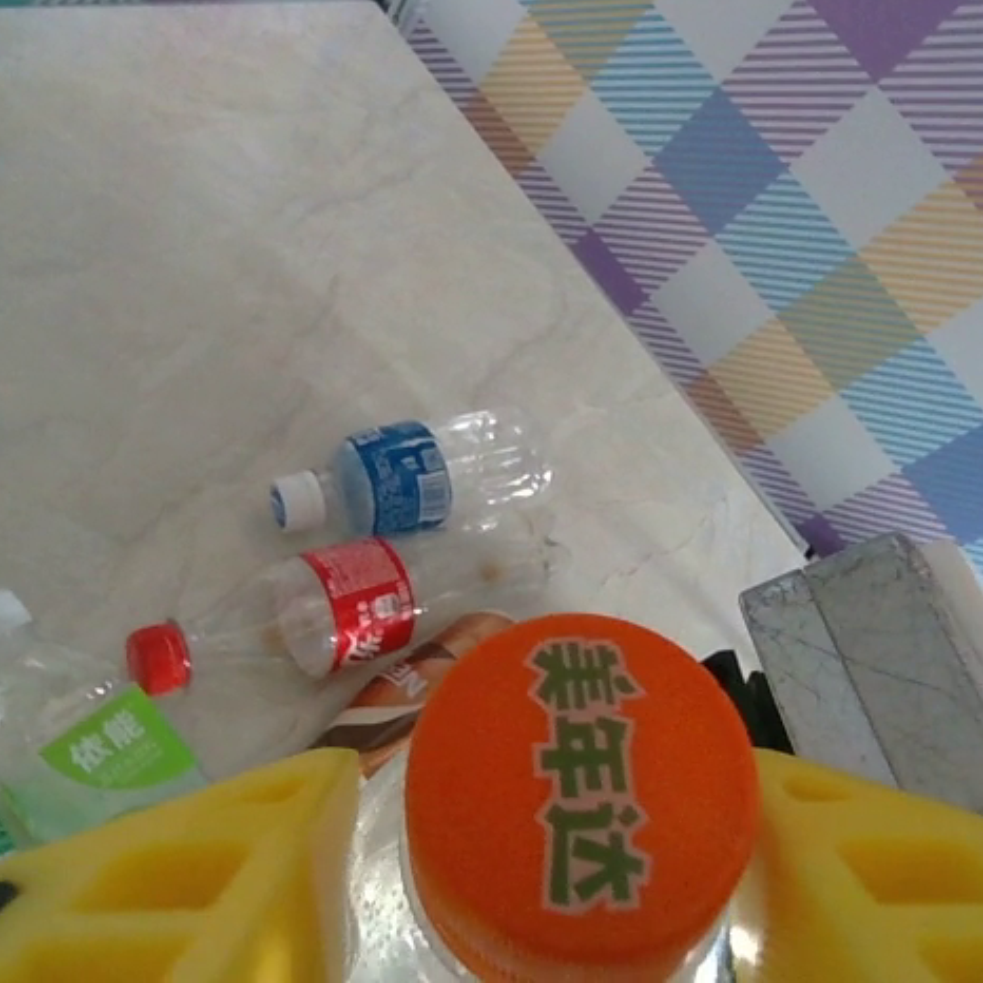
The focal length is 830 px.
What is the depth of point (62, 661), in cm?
36.4
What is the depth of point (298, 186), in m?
0.586
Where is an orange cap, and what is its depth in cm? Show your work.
Pixel: (583, 802)
Endpoints: (405, 794), (756, 800)
Span in the image = √((756 − 405)² + (800 − 794)²) = 351 px
True span ≈ 2.9 cm
Distance from the camera = focal length × true span ÷ span in the image = 830 × 2.9 ÷ 351 = 6.9 cm
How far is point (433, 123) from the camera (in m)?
0.710
